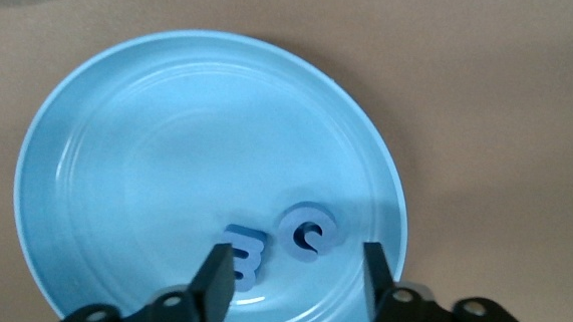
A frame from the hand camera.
lateral correction for the blue plate at (151, 156) - left
fingertip advance needed to reach the blue plate at (151, 156) - 5cm
